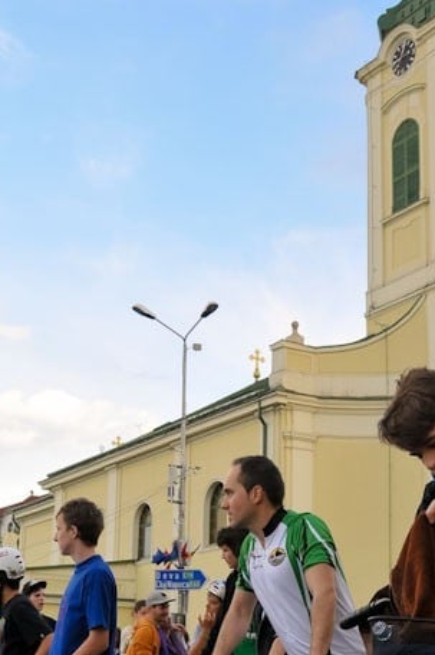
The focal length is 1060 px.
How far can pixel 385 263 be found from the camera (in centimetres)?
3977

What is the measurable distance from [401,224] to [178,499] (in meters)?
13.7

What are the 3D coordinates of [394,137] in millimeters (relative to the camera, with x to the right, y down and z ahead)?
(6641, -7073, 40365)

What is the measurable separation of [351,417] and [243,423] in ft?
13.5

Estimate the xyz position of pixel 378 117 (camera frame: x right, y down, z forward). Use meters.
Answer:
(6.17, -7.96, 41.24)

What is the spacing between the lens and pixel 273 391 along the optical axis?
1412 inches

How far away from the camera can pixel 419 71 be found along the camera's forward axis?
39980 mm

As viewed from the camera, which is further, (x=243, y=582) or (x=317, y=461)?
(x=317, y=461)

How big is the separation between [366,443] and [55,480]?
20187 millimetres

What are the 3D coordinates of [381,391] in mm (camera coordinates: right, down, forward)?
(5669, 2198, 36408)

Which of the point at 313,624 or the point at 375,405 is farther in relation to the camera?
the point at 375,405

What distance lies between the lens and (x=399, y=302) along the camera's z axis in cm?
3855

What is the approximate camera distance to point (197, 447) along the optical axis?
4043 cm

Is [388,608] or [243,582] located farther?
[243,582]

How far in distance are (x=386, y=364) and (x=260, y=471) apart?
3271cm

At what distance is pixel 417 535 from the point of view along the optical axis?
2642 mm

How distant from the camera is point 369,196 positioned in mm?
40740

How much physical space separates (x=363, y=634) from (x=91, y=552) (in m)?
1.66

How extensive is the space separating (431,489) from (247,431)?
34556 mm

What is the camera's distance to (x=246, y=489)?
4846 mm

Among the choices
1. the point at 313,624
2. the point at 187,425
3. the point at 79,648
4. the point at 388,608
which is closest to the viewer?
the point at 388,608

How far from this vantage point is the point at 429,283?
123 feet

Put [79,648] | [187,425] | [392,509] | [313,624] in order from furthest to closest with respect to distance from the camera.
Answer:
1. [187,425]
2. [392,509]
3. [79,648]
4. [313,624]
